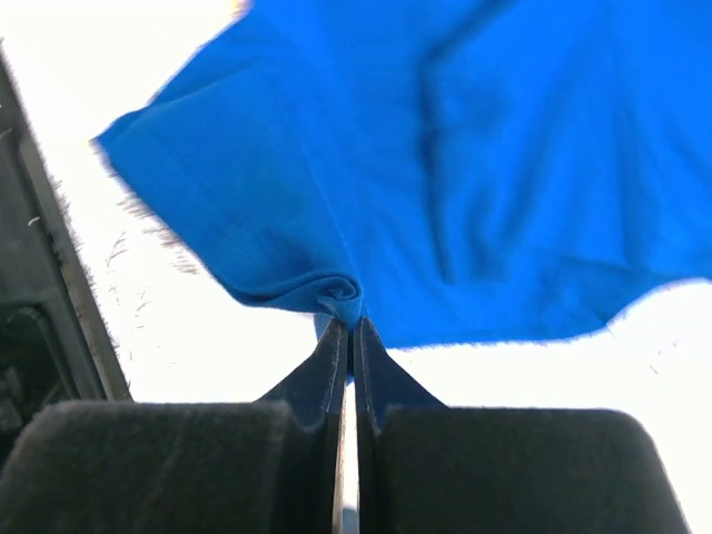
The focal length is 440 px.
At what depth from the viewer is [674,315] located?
35.6 cm

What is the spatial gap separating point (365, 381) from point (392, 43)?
0.20 m

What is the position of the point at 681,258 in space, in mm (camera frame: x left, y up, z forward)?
(-238, 10, 317)

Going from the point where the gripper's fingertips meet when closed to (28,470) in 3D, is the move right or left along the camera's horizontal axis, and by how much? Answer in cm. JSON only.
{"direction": "left", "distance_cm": 2.2}

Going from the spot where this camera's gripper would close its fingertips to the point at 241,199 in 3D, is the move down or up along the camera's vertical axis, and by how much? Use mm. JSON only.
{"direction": "up", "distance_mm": 54}

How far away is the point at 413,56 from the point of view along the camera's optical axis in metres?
0.23

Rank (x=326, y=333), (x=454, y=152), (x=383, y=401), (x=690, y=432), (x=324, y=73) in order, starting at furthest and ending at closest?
(x=690, y=432) → (x=454, y=152) → (x=324, y=73) → (x=326, y=333) → (x=383, y=401)

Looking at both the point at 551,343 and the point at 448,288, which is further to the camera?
the point at 551,343

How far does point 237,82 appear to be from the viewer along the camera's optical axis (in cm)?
20.7

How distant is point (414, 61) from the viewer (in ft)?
0.77

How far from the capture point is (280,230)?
0.692 ft

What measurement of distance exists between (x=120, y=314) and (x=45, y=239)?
0.183ft

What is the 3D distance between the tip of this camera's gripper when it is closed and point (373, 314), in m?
0.14

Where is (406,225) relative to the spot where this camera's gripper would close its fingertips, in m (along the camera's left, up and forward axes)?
(-0.032, 0.048, 0.118)

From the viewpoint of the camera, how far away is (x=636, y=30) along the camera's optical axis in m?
0.26

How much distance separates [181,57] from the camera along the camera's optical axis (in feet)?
0.72

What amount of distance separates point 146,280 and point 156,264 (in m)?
0.01

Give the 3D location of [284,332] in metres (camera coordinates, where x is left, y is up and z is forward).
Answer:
(0.046, -0.039, 0.282)

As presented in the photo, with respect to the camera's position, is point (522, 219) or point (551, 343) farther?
point (551, 343)

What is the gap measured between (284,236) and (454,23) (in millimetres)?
147

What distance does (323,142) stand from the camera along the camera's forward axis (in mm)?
242

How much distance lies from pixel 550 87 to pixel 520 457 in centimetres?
27.3

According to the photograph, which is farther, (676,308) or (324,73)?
(676,308)

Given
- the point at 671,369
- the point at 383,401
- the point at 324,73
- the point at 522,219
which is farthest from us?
the point at 671,369

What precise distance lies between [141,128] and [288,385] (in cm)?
16.9

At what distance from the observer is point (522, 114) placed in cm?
25.5

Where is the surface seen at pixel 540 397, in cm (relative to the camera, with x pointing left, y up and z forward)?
(-14.9, -10.2, 35.2)
